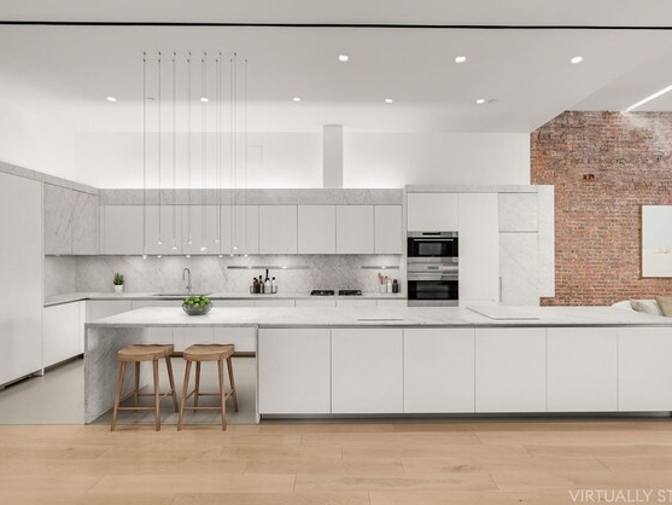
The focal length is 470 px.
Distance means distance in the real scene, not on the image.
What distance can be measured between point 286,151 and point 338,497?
17.6ft

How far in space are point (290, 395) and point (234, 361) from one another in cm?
269

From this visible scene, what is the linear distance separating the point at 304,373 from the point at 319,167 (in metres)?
4.03

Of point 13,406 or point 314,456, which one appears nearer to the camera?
point 314,456

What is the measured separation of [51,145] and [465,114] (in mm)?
5667

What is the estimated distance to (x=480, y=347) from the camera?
12.5ft

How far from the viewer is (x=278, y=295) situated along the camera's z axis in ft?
21.6

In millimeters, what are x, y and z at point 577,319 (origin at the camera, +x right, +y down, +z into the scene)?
(2025, 561, 3868)

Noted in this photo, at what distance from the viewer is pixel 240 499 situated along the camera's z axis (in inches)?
104

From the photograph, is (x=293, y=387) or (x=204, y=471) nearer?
(x=204, y=471)

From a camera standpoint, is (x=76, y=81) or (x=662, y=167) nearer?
(x=76, y=81)

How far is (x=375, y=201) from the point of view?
21.7 ft

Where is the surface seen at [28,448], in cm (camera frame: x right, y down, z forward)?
(-220, 141, 339)

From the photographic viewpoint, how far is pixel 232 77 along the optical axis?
4.91 m

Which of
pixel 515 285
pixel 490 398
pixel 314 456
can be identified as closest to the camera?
pixel 314 456

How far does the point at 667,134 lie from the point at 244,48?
6.96 meters

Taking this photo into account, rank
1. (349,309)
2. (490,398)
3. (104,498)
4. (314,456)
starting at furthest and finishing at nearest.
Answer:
1. (349,309)
2. (490,398)
3. (314,456)
4. (104,498)

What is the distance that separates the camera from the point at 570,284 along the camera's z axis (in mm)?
7377

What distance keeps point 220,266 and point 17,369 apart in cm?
279

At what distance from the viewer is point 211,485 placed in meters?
2.81

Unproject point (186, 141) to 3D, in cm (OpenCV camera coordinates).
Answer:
(-225, -166, 704)

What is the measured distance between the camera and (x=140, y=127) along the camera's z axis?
22.4 feet

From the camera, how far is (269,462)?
313 centimetres
